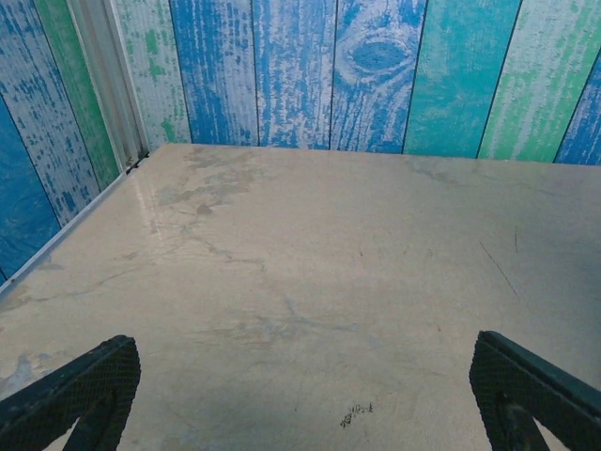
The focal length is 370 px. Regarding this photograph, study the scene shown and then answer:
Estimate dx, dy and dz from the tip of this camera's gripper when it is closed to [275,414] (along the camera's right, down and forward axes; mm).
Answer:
(-15, 70, 104)

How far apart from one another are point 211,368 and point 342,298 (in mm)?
102

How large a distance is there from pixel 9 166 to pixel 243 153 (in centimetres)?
23.8

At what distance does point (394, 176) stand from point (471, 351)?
9.05 inches

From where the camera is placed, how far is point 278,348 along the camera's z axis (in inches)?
9.23

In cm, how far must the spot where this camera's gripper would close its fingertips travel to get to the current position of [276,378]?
13.6

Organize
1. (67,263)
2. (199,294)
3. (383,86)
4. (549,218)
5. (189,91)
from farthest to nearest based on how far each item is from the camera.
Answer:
(189,91) → (383,86) → (549,218) → (67,263) → (199,294)

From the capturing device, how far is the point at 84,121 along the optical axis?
1.416 feet

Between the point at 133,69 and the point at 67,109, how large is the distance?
10.3cm

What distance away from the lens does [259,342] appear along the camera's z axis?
0.238 meters

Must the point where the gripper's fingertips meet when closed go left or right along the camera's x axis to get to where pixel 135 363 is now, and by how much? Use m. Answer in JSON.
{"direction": "left", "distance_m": 0.044}

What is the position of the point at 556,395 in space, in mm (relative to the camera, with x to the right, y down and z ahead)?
(45, 30, 64)

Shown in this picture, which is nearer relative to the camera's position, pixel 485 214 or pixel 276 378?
pixel 276 378

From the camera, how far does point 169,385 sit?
0.213 metres

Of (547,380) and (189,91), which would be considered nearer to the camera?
(547,380)

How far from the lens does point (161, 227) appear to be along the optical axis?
13.31 inches

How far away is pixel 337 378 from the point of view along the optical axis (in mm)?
217

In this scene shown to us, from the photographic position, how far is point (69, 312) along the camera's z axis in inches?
10.10

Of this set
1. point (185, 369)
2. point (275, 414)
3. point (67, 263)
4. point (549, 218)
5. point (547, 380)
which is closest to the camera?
point (547, 380)

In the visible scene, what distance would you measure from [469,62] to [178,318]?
40.4 centimetres

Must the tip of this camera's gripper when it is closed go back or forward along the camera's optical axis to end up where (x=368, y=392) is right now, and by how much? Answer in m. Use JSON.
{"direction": "forward", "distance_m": 0.114}

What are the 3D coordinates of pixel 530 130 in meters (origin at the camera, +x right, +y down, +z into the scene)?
(0.279, -0.117, 0.445)

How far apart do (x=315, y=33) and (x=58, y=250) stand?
34.4 cm

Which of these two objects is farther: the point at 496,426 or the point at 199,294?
the point at 199,294

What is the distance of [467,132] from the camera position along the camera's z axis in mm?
455

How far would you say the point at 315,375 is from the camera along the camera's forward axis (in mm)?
219

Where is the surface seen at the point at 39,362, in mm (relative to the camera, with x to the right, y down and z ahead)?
(-163, 85, 225)
